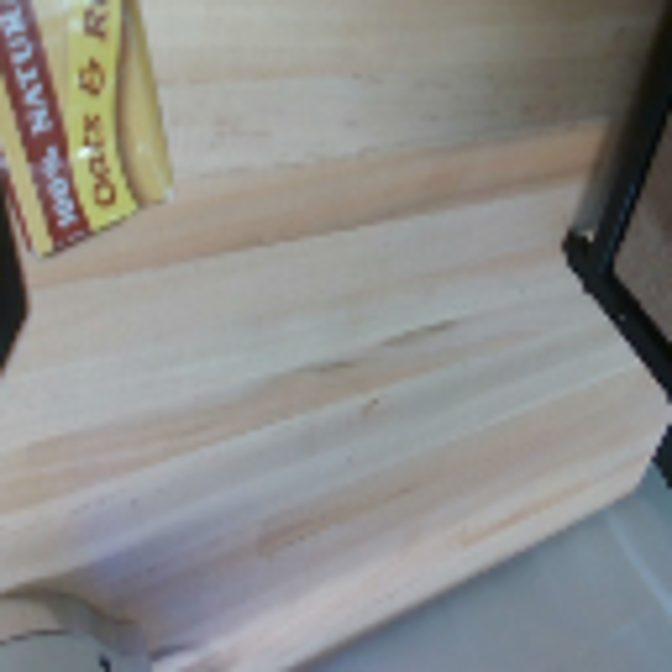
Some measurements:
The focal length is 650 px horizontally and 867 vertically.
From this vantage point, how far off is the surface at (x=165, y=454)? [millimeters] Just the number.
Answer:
391
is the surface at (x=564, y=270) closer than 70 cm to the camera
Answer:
Yep.
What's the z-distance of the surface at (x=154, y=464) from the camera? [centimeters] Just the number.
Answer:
39.1
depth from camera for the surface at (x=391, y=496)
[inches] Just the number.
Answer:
21.3
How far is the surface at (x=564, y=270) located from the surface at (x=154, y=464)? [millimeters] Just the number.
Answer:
320
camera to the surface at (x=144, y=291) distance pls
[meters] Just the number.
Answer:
0.328
